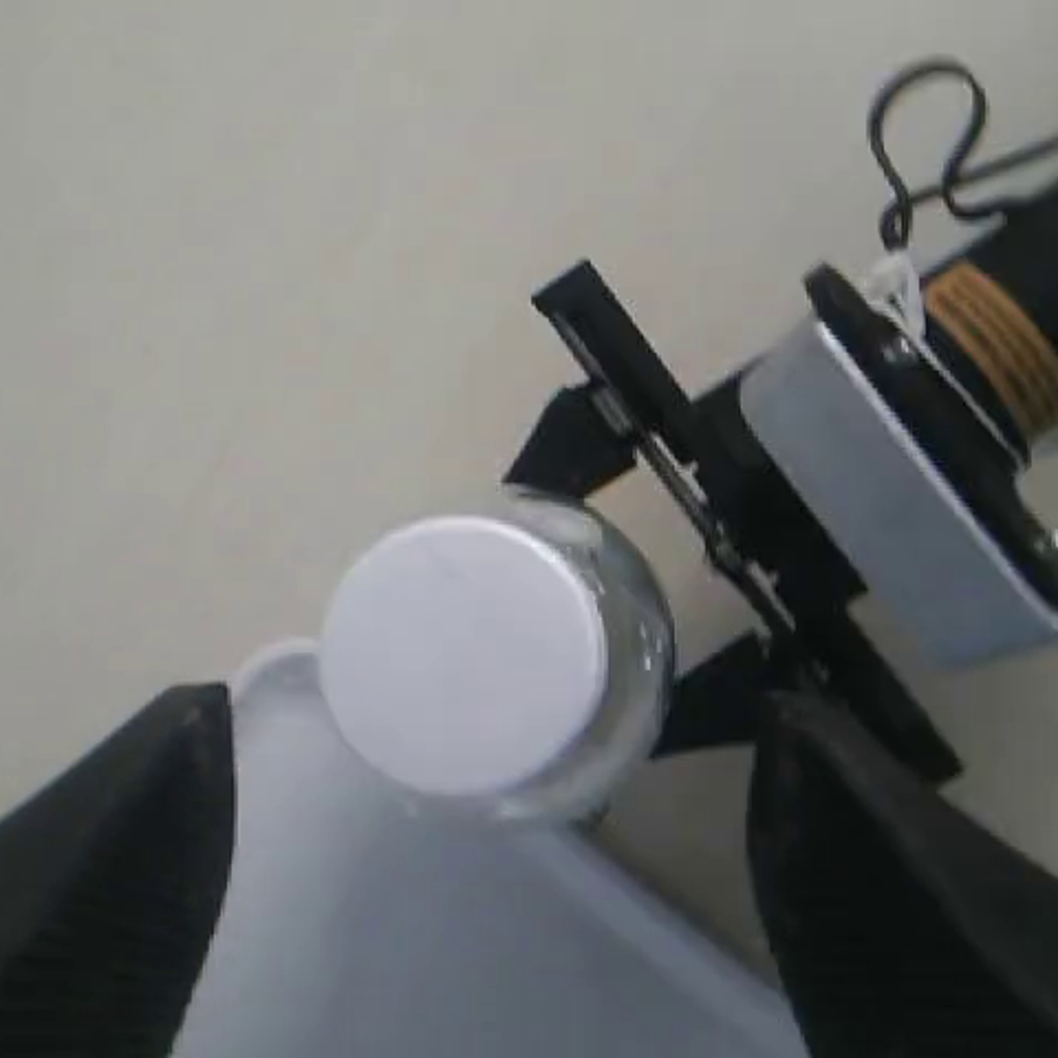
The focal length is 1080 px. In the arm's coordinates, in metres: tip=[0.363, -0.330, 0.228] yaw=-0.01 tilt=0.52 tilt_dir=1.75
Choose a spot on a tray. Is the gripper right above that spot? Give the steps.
Tray: pixel (428, 953)
Where the gripper would land: (520, 752)
Offset right in the image ≈ -0.047 m
Offset up in the image ≈ -0.083 m
Image right, in the arm's axes = (cos(yaw), sin(yaw)) = (cos(-0.01), sin(-0.01)) = (1.000, -0.010)
Image up, in the arm's axes = (-sin(yaw), cos(yaw)) = (0.010, 1.000)
Move = offset right * image right + offset up * image up = -0.047 * (1.000, -0.010) + (-0.083) * (0.010, 1.000) = (-0.048, -0.083) m
New position = tip + move = (0.363, -0.330) + (-0.048, -0.083) = (0.315, -0.413) m
Length of the move = sqrt((-0.048)^2 + (-0.083)^2) = 0.096 m
Lined up (within 0.02 m)? 0.096 >= 0.02, so no
